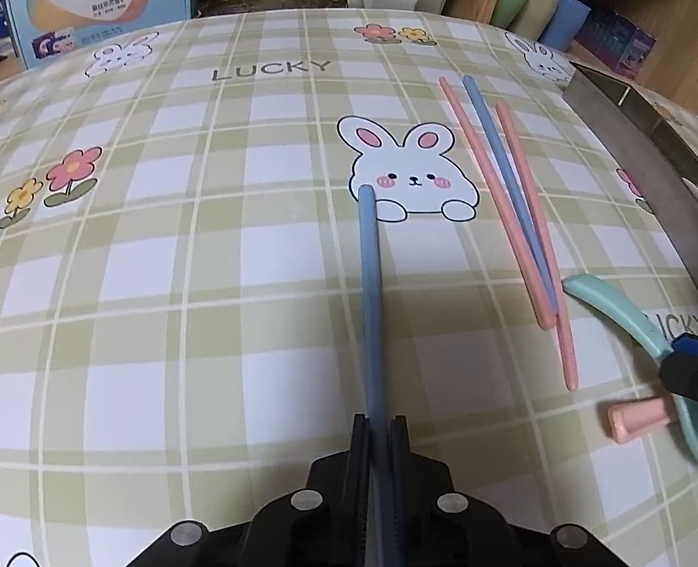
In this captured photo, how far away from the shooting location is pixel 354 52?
0.299 metres

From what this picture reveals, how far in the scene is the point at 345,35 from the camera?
32.4 centimetres

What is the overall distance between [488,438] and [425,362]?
0.038 meters

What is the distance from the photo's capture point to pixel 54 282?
14.9cm

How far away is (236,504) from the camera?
0.359 ft

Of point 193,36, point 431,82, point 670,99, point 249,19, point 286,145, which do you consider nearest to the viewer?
point 286,145

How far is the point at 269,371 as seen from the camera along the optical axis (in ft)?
0.450

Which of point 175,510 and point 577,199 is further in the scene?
point 577,199

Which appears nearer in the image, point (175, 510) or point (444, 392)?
point (175, 510)

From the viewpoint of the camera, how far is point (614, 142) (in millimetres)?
258

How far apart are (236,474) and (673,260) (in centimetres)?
29.2

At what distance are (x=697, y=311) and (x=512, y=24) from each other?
480mm

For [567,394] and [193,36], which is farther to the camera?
[193,36]

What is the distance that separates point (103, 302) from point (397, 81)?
0.249 meters

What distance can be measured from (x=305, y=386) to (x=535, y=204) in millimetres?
161

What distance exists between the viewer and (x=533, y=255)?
7.14 inches

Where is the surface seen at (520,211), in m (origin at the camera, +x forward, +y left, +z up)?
(0.198, -0.093, 0.041)

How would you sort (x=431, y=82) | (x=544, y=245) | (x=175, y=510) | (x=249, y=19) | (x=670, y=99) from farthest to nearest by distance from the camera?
1. (x=670, y=99)
2. (x=249, y=19)
3. (x=431, y=82)
4. (x=544, y=245)
5. (x=175, y=510)

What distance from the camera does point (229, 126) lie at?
219mm

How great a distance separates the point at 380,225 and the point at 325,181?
4.0cm

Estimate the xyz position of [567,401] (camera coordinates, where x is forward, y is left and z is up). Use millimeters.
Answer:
(139, -92, -48)

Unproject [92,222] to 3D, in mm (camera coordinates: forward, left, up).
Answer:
(170, 134, 35)

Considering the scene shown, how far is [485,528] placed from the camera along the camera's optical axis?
64mm
